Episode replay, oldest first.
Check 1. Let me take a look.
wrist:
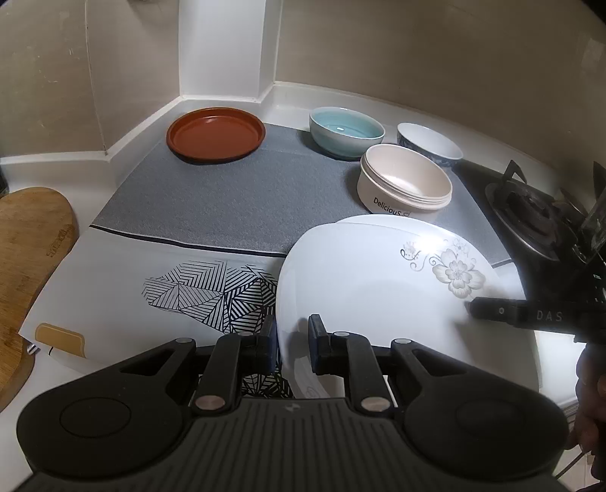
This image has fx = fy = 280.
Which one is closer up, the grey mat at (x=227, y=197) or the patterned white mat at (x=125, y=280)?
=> the patterned white mat
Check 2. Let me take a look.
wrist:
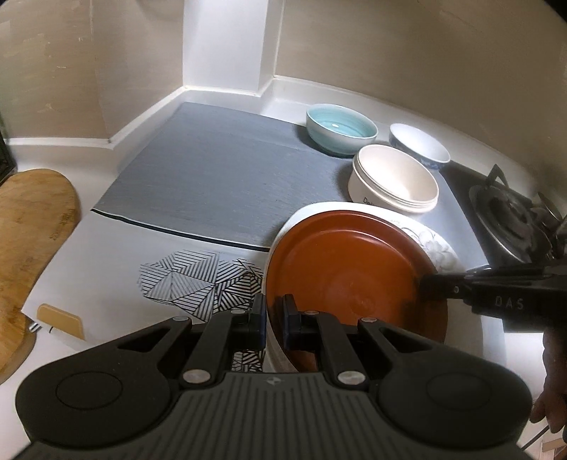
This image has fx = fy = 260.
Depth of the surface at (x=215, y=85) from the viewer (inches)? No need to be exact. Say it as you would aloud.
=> seventeen inches
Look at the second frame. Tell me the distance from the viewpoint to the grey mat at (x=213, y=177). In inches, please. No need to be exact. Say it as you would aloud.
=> thirteen inches
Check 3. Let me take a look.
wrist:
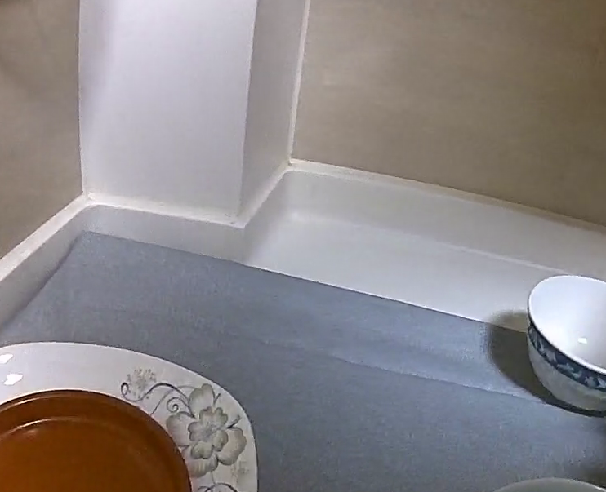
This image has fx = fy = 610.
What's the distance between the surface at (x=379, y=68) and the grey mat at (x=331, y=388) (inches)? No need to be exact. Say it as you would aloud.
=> thirteen inches
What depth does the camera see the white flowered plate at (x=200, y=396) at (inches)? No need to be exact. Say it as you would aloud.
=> thirteen inches
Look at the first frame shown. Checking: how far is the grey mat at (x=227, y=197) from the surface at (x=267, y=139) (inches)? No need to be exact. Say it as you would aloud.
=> six inches
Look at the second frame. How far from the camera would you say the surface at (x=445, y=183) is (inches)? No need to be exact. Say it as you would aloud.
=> sixteen inches
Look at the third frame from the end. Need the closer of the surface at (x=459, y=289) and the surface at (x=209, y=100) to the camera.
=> the surface at (x=459, y=289)
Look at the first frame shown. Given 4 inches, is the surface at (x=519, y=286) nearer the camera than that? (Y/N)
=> N
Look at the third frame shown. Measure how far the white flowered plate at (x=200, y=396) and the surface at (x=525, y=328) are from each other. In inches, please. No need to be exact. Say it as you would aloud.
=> twelve inches
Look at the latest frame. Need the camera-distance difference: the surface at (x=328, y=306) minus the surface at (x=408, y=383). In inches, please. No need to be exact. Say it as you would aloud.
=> three inches
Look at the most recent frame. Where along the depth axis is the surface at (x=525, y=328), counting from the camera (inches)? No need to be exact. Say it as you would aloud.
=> twenty inches
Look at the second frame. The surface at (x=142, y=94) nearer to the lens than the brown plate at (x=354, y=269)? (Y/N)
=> N
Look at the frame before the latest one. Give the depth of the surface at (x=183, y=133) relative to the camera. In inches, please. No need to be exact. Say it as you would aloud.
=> fifteen inches
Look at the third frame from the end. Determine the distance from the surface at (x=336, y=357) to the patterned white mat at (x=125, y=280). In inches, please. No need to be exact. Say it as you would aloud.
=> eight inches
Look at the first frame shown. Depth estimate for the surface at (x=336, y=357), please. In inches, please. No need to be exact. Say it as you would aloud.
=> four inches
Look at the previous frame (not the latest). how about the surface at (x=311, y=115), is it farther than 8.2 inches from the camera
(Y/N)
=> Y
